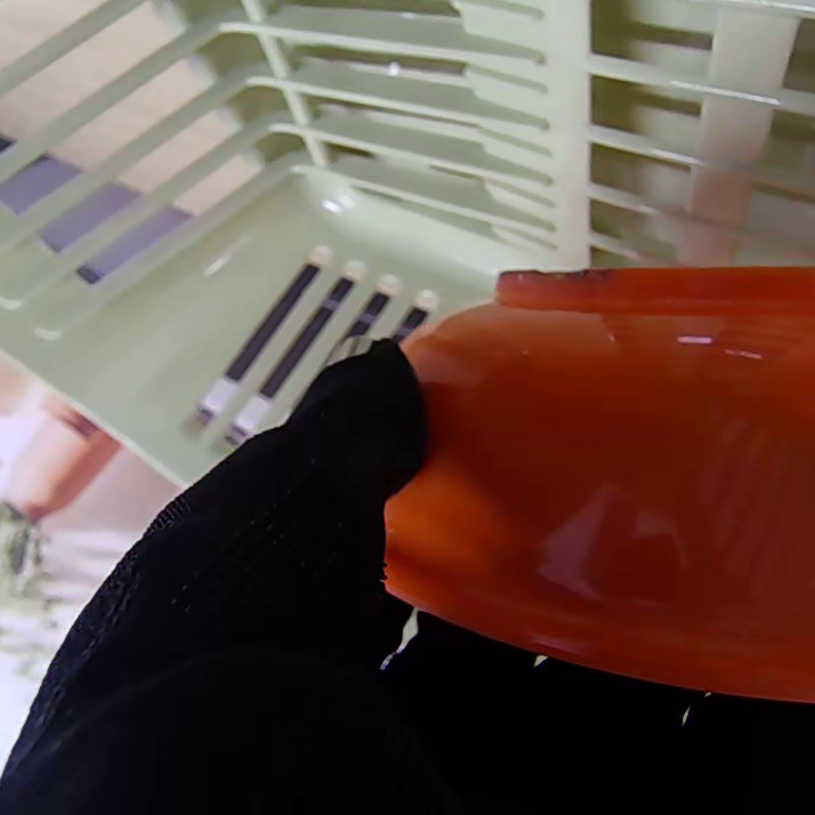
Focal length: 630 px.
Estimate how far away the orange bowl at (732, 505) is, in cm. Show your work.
Physical span ≈ 6.6 cm
Opposite edges: (758, 696), (767, 268)
Apparent span = sqrt((767 - 758)^2 + (696 - 268)^2) = 428 px
Depth = focal length * physical span / apparent span = 630 * 6.6 / 428 = 9.7 cm
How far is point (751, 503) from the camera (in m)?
0.09
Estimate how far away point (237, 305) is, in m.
0.28
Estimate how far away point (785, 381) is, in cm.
9.3
